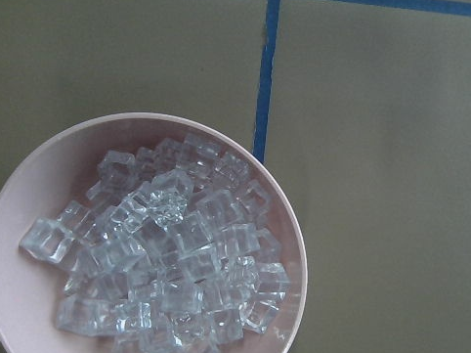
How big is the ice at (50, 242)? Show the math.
True size ≈ 2.9 cm
Edge pixels: (30, 228), (66, 253)
Apparent size = √((66 - 30)² + (253 - 228)²) = 44 px
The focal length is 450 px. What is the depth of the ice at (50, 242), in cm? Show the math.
Depth = focal length × true size / apparent size = 450 × 2.9 / 44 = 29.7 cm
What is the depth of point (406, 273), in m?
0.380
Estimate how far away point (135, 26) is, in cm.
35.8
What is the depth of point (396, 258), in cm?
37.9
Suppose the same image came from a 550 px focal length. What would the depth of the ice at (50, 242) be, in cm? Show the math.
Depth = focal length × true size / apparent size = 550 × 2.9 / 44 = 36.2 cm
